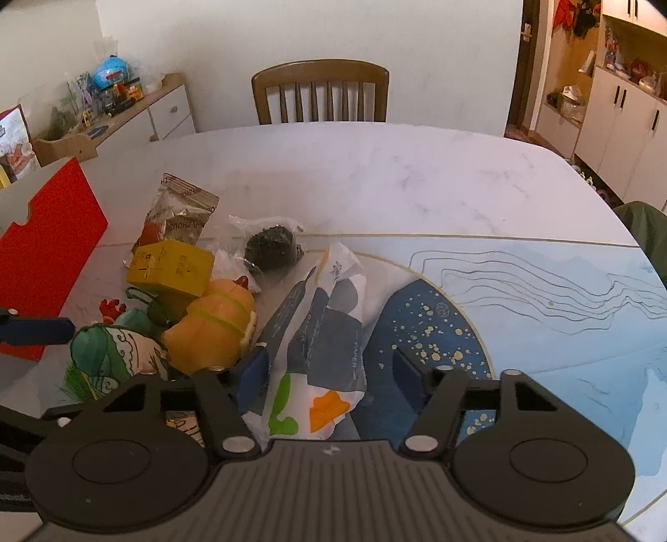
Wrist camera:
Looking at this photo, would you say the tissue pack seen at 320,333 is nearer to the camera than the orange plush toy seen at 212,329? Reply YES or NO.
YES.
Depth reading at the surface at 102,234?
0.314 m.
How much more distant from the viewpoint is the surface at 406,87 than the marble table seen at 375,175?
0.608 m.
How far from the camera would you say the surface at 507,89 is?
0.905 m.
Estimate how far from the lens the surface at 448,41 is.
0.807 m.
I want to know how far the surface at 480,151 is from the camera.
0.404 m.
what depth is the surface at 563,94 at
1.648 m.
